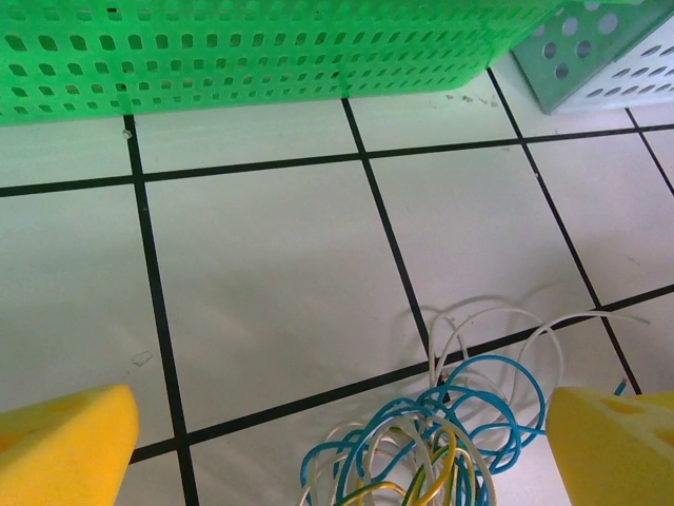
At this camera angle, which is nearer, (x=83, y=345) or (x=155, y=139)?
(x=83, y=345)

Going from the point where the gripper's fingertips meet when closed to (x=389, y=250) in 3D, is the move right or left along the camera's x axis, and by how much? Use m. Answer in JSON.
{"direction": "right", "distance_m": 0.023}

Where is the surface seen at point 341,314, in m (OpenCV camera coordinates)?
(0.003, 0.024, 0.169)

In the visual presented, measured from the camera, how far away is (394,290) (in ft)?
0.59

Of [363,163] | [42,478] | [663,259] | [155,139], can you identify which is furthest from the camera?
[663,259]

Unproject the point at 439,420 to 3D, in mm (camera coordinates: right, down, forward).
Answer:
(36, 57, 143)

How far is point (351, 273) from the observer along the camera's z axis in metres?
0.18

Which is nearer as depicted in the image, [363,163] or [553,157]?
[363,163]

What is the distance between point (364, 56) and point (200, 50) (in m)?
0.06

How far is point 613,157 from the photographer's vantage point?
0.25m

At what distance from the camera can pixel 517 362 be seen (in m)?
0.18

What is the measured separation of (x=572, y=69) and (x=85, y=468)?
0.870 ft

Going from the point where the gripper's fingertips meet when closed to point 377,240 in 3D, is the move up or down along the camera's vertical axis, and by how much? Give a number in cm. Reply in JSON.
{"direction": "up", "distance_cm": 4.1}

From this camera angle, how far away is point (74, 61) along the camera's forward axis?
0.12m

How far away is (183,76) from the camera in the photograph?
14.4 cm

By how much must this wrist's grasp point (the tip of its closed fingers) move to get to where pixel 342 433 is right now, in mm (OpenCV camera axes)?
(1, 31, 59)

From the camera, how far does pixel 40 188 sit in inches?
6.02

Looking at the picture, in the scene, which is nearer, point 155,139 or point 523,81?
point 155,139

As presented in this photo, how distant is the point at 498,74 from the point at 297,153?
14.3 cm

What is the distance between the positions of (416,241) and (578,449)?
4.59 inches

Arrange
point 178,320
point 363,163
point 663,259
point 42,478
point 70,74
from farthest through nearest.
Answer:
point 663,259, point 363,163, point 178,320, point 70,74, point 42,478

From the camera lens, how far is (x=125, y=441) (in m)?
0.09

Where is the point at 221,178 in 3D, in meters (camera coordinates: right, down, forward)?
(-0.048, -0.032, 0.174)

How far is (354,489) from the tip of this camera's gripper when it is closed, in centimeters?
6.6

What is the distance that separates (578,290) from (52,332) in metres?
0.23

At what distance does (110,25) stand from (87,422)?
10.0 centimetres

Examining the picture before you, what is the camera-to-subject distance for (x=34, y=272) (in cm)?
14.3
